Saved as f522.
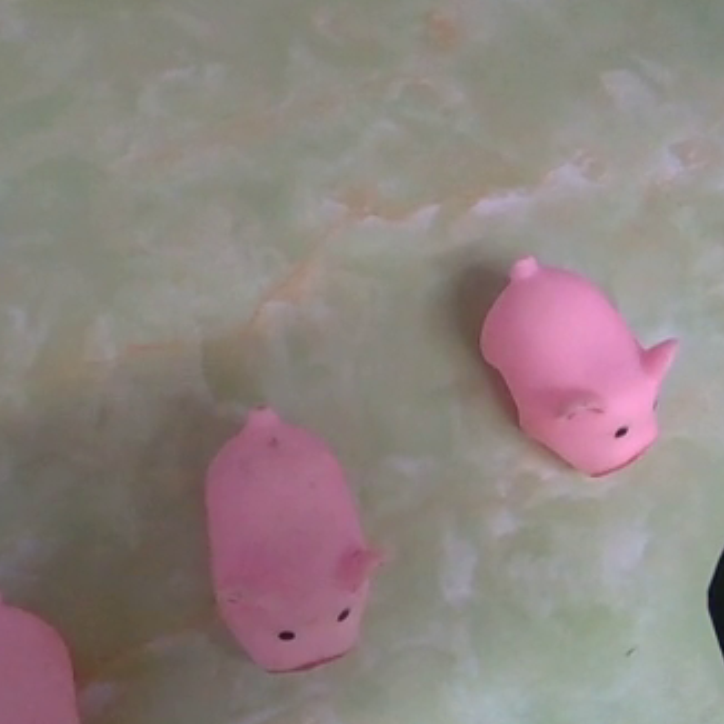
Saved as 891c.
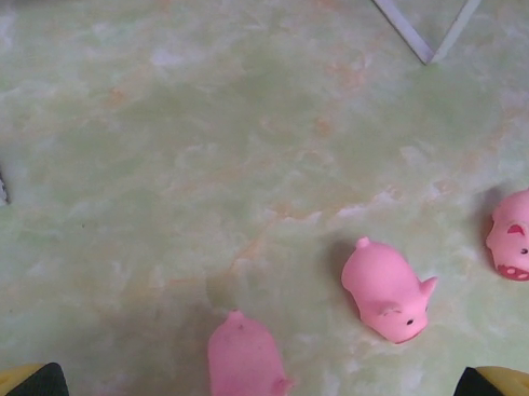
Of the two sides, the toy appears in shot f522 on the right.
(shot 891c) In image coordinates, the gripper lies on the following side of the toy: left.
